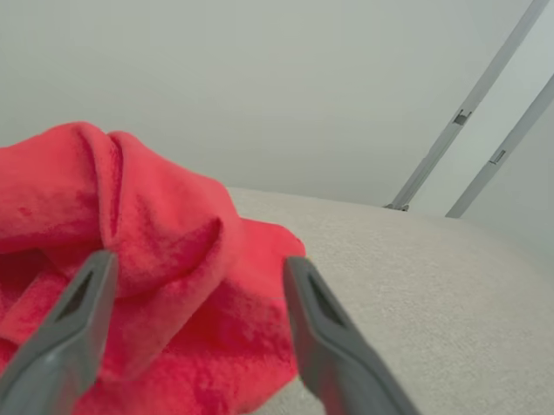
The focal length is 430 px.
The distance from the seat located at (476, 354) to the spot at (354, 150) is 745 mm.
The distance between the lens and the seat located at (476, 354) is 380 mm.
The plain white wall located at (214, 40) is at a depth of 684 mm.
